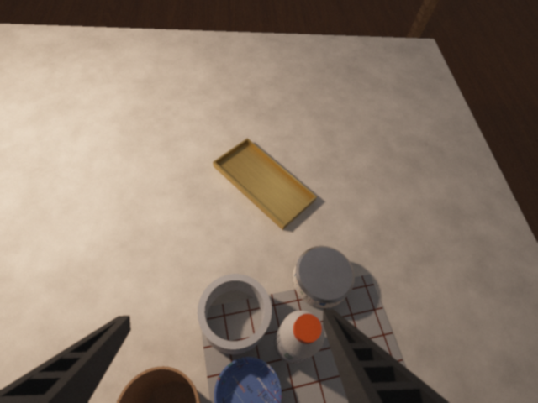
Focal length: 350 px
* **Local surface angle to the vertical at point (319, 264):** 90 degrees
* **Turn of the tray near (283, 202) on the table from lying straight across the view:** 45 degrees
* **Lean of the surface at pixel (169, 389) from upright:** 90 degrees
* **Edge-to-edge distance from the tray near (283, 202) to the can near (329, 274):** 2.2 inches
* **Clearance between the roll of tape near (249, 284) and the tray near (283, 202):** 4.2 inches
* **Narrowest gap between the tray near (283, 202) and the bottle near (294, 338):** 5.7 inches
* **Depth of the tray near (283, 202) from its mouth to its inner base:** 0.4 inches
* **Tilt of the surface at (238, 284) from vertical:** 1 degree
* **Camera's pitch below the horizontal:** 59 degrees
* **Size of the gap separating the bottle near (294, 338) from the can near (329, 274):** 1.2 inches
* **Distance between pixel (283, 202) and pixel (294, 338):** 9.7 inches
